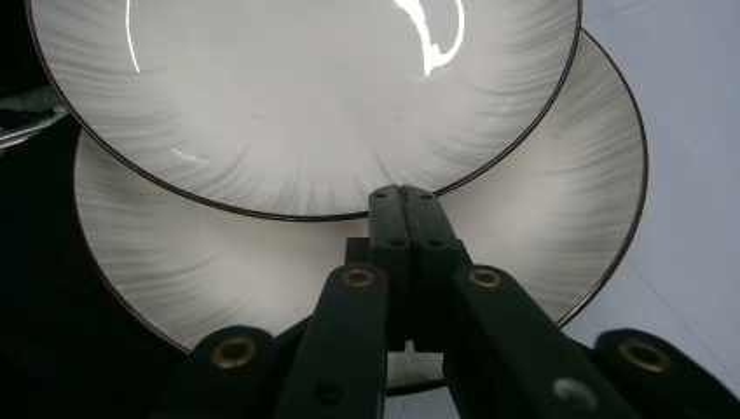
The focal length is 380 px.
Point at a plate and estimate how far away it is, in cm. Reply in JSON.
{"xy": [278, 105], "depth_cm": 16.4}
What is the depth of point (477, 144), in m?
0.140
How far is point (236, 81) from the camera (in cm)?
16.2
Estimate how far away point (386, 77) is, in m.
0.169
